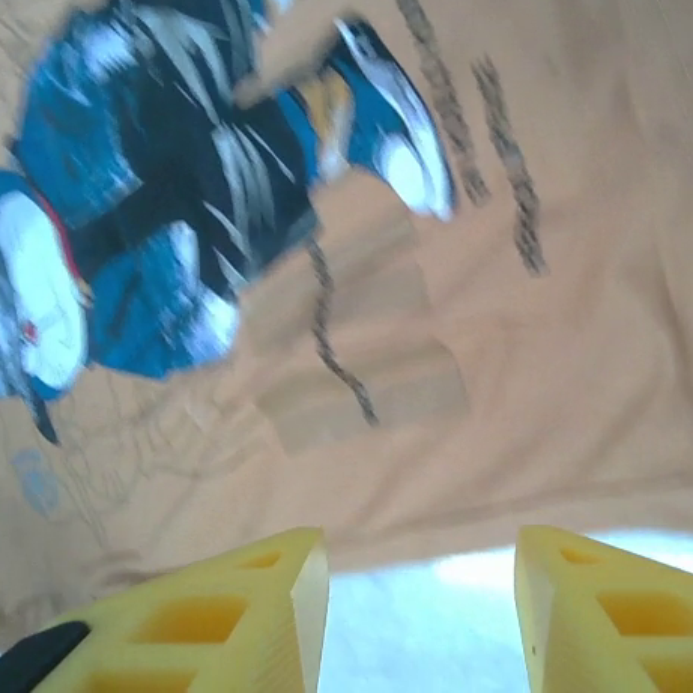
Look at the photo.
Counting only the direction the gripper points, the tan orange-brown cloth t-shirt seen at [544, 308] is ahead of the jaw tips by 11.9 cm.
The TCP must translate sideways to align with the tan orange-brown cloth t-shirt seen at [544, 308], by 4.5 cm right.
